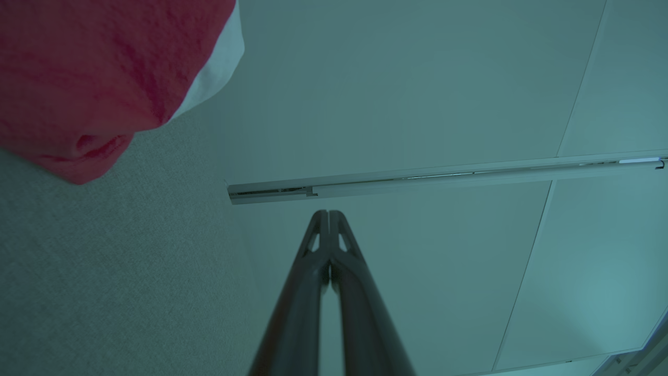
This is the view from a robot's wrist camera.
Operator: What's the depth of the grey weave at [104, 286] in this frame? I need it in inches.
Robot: That's 6 inches.
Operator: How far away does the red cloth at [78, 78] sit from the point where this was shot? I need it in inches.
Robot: About 4 inches.
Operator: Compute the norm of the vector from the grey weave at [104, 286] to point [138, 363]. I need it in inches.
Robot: Just about 3 inches.
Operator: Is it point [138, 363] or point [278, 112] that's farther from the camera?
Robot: Farther: point [278, 112]
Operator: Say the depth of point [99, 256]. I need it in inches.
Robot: About 6 inches.
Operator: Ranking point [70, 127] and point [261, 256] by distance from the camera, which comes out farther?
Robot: Looks like point [261, 256].
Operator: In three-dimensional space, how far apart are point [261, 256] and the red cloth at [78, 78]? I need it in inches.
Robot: Roughly 31 inches in a straight line.
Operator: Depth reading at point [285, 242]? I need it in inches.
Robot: Looks like 33 inches.
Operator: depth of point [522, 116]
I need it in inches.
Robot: It's 28 inches away.
